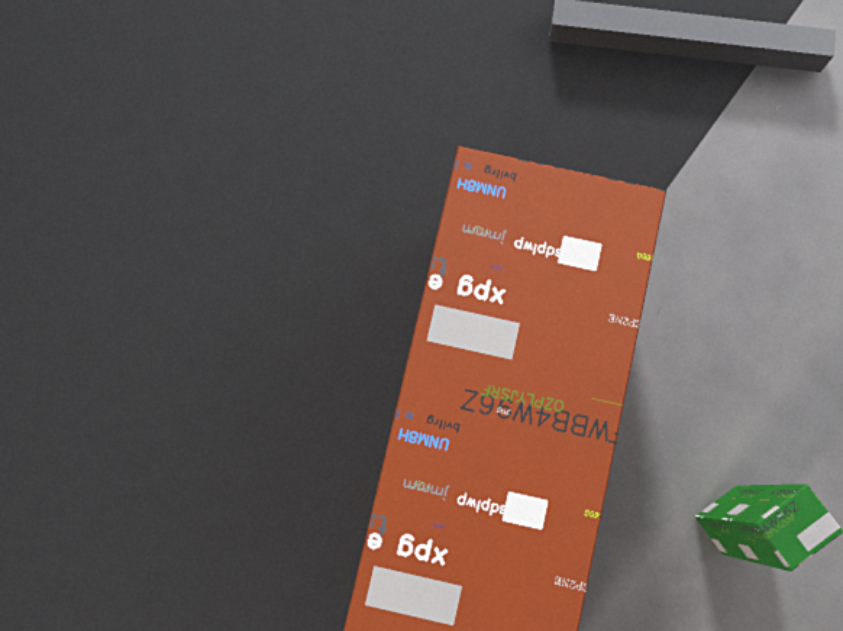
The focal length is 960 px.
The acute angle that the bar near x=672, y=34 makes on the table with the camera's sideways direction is 7 deg.
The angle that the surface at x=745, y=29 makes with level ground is 0 deg.
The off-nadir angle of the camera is 11 deg.
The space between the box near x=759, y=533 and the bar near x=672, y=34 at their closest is 250 millimetres.
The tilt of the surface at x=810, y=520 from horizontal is 0 deg.
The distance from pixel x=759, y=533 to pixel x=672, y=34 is 294 millimetres.
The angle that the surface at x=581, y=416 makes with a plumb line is 90 deg.
